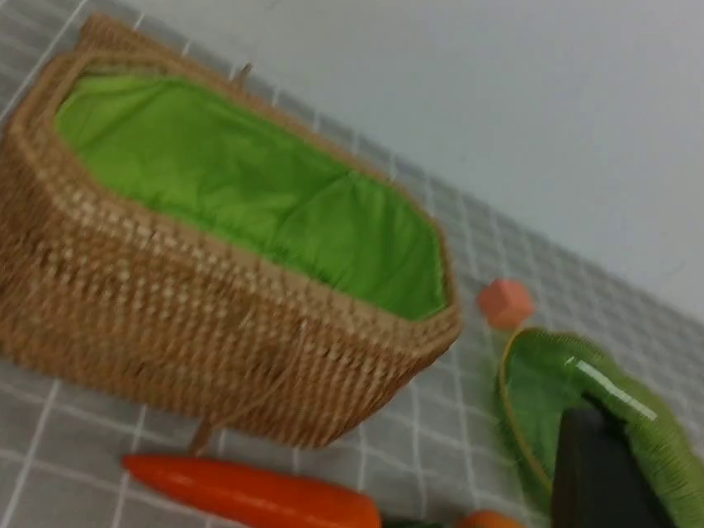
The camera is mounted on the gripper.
<question>Figure out whether the surface at [607, 148] or the surface at [256, 124] is nearer the camera.</question>
<answer>The surface at [256, 124].</answer>
<question>Which one is closer up, the surface at [605, 511] or the surface at [8, 145]?</question>
<answer>The surface at [605, 511].</answer>
<question>Distance, the surface at [256, 124] to the surface at [209, 14], in metres?</question>
<answer>Around 0.25 m.</answer>
<question>Need depth of the surface at [641, 313] from the camera. (Unit: metres)</question>
<answer>Around 0.92 m.</answer>
<question>How far from the camera would you say the surface at [583, 470] is, in metres?</question>
<answer>Around 0.09 m.</answer>
<question>Estimate the true distance between the surface at [641, 313] and the surface at [8, 145]. (Unit: metres)</question>
<answer>Around 0.76 m.</answer>
<question>In this picture, how far from the camera is the surface at [209, 14], in metres?</question>
<answer>Around 0.72 m.</answer>
<question>If you stretched a string from the surface at [583, 470] straight to the surface at [605, 511], how long would it be, in metres?</question>
<answer>Around 0.01 m.</answer>
